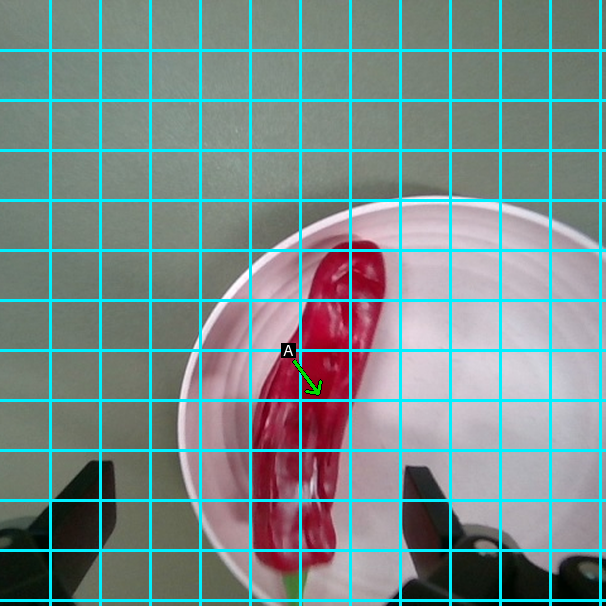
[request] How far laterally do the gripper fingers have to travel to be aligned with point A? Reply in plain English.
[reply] Close to 2.1 centimeters right.
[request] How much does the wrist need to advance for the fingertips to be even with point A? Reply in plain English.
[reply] About 1.9 centimeters.
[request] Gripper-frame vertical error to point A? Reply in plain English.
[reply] About 2.9 centimeters up.
